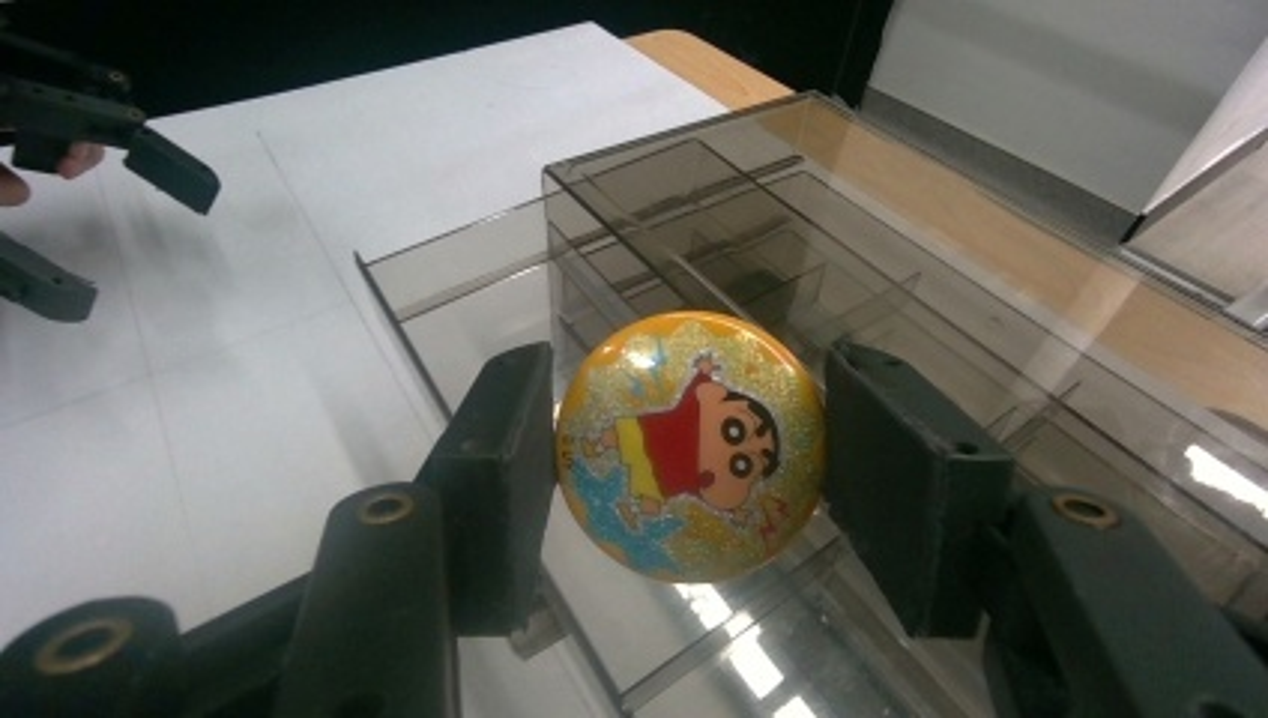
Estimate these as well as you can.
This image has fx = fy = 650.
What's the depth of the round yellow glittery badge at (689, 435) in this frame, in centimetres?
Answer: 8.5 centimetres
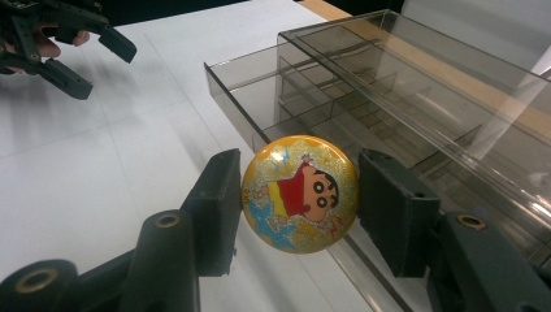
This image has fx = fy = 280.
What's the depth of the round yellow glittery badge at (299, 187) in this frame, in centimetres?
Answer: 8.5 centimetres
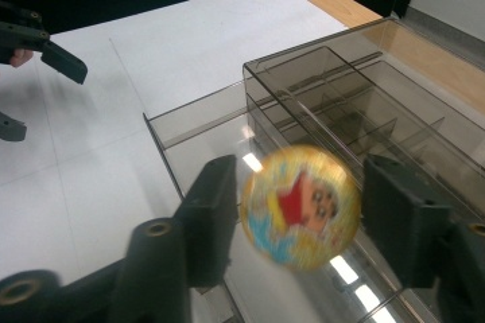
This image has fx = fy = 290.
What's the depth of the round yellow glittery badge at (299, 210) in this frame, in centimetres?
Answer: 8.6 centimetres
